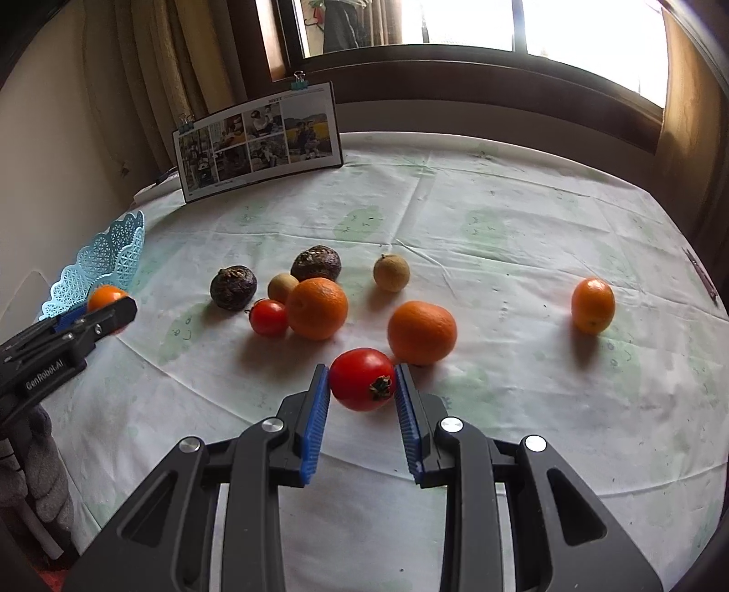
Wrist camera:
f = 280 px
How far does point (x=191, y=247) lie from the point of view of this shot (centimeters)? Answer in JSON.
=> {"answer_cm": 29.8}
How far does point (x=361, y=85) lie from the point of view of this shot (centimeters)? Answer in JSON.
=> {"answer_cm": 59.8}
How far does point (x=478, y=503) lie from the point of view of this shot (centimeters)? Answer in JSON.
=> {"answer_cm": 4.4}
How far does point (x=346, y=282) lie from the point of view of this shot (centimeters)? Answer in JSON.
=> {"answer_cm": 21.8}
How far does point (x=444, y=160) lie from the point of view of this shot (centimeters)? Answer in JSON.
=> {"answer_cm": 36.6}
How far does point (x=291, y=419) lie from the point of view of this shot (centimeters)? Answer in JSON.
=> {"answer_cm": 8.0}
